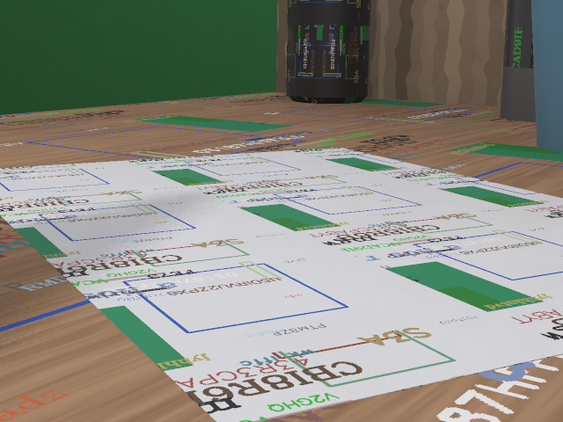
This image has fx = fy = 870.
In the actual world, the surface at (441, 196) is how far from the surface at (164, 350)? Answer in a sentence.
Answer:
The vector from the surface at (441, 196) to the surface at (164, 350) has a length of 19.8 cm.
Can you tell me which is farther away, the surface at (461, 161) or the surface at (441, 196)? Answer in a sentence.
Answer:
Of the surface at (461, 161) and the surface at (441, 196), the one sitting further away is the surface at (461, 161).
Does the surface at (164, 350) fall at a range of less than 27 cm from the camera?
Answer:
yes
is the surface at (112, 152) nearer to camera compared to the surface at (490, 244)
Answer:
no
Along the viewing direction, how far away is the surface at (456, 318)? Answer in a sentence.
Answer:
The surface at (456, 318) is at a depth of 20.4 cm.
